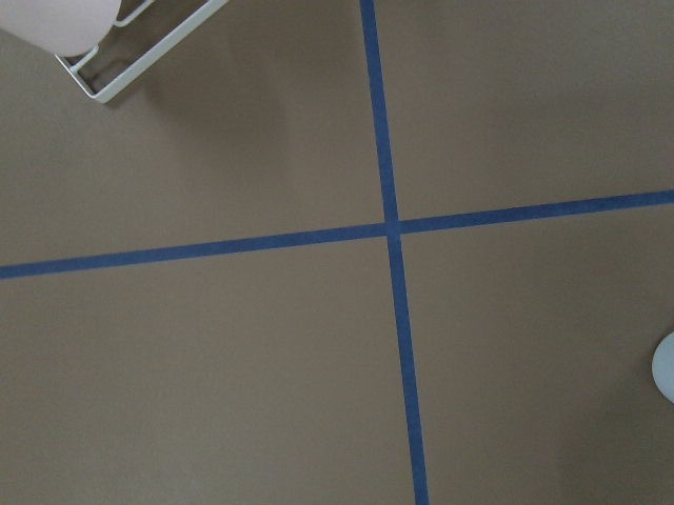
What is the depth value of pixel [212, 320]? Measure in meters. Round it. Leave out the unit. 0.37
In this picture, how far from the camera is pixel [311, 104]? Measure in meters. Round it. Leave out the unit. 0.36
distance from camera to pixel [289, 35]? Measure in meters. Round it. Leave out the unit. 0.36
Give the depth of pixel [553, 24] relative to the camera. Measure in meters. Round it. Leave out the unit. 0.35
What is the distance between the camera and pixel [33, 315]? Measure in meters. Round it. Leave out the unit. 0.37
